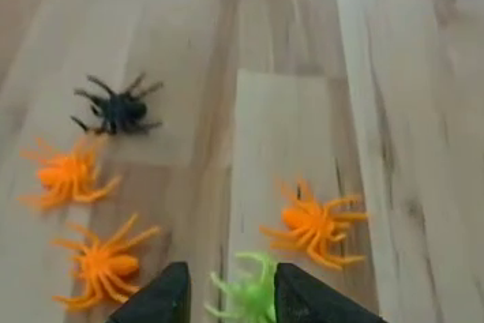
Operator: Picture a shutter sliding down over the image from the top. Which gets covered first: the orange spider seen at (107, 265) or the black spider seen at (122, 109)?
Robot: the black spider
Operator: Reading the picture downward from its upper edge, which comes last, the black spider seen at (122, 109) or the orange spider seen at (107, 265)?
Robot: the orange spider
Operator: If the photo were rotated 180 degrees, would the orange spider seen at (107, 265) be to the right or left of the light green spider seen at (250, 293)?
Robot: right
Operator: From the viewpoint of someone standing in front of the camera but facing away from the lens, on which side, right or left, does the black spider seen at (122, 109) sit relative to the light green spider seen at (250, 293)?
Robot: left
